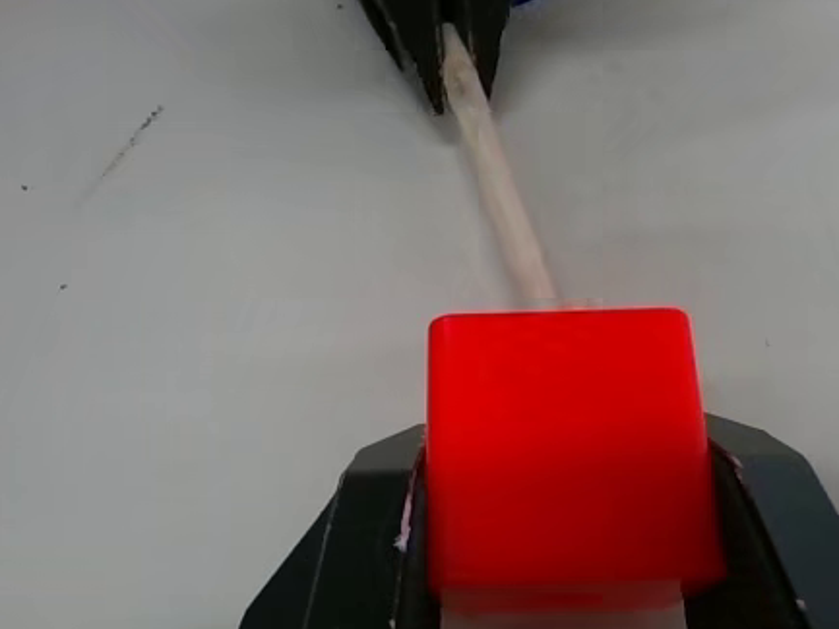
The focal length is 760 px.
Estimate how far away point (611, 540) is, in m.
0.07
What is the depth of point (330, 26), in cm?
13.4
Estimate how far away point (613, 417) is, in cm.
7.6
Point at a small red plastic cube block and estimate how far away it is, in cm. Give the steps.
Pixel: (570, 498)
Edge pixels: (427, 465), (708, 455)
Apparent size = √((708 − 427)² + (465 − 455)²) = 281 px
Actual size ≈ 2.8 cm
Distance = focal length × actual size ÷ apparent size = 760 × 2.8 ÷ 281 = 7.6 cm
